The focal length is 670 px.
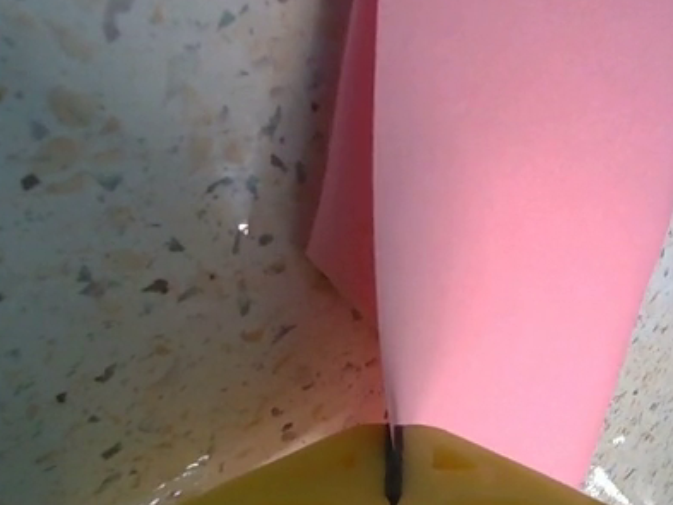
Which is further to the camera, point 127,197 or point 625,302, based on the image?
point 625,302

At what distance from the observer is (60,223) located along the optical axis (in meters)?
0.07

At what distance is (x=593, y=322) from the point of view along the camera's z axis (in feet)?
0.47

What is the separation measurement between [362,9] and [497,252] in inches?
1.99

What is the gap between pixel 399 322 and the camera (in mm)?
100

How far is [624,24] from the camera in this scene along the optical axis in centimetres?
10.4

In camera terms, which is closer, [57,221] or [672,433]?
[57,221]

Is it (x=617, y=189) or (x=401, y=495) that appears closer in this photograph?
(x=401, y=495)

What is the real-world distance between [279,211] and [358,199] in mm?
11

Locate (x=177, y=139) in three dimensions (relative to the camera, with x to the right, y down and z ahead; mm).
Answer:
(-16, -11, 68)

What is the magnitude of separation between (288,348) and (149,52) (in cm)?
4.4

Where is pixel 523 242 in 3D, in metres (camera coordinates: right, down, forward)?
(0.032, -0.002, 0.112)

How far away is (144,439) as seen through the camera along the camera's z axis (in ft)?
0.27

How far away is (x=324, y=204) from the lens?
0.272ft

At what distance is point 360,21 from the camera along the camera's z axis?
0.07 metres

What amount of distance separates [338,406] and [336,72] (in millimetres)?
52

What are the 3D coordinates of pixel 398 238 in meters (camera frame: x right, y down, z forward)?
(0.009, -0.002, 0.092)

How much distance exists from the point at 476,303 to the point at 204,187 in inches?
2.23

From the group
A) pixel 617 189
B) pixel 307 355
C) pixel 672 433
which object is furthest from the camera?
pixel 672 433

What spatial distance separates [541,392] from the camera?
143 mm

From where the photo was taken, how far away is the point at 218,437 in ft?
0.30

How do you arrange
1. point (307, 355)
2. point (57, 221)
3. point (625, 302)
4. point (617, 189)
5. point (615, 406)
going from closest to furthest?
point (57, 221)
point (307, 355)
point (617, 189)
point (625, 302)
point (615, 406)

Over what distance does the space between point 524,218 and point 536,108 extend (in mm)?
19
